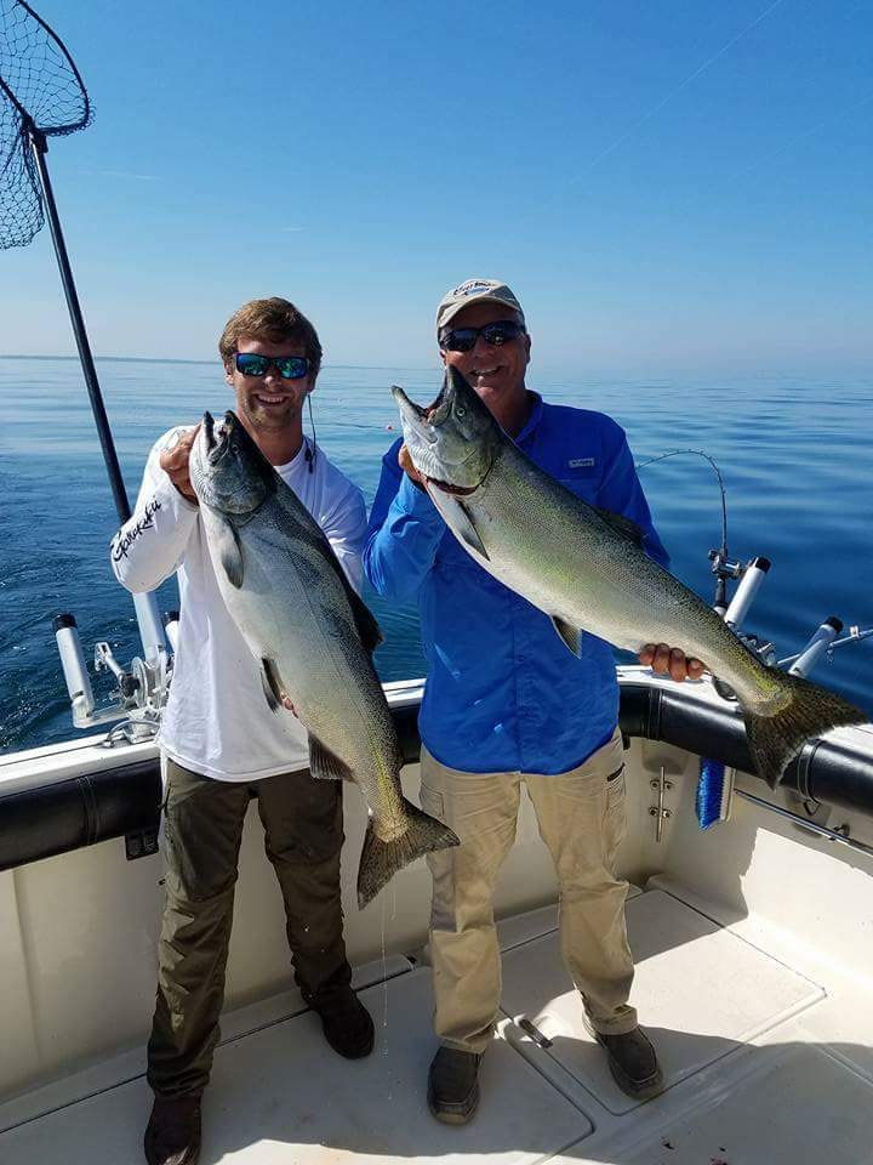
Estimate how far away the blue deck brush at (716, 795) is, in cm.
390.8
